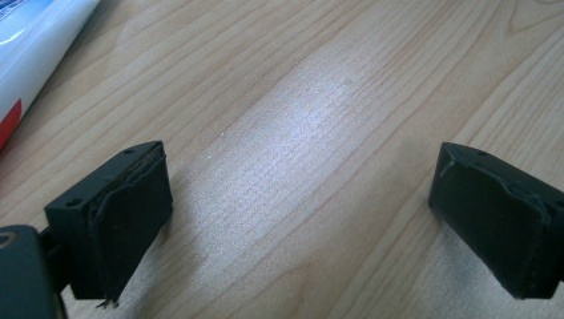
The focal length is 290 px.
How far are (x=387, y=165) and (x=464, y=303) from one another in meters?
0.049

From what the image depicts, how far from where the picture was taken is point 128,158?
7.3 centimetres

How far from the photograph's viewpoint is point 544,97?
0.119 metres

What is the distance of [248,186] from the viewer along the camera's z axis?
0.101 m

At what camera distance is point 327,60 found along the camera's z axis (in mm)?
124

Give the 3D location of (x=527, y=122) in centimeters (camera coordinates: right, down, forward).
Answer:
(9.7, -1.5, 11.4)

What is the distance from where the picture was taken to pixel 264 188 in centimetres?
10.1

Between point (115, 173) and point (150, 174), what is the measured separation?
0.035ft

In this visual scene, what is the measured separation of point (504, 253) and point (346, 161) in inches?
2.08

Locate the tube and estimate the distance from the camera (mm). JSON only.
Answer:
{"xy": [33, 45], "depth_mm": 105}

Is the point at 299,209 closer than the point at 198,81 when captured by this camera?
Yes

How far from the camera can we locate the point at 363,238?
94mm

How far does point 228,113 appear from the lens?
0.369ft

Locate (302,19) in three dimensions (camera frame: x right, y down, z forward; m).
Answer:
(0.010, -0.065, 0.134)

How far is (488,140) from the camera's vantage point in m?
0.110

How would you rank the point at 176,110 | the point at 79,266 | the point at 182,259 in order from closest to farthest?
the point at 79,266 → the point at 182,259 → the point at 176,110

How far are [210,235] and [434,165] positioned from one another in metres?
0.083

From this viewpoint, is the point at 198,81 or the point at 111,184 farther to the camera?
the point at 198,81
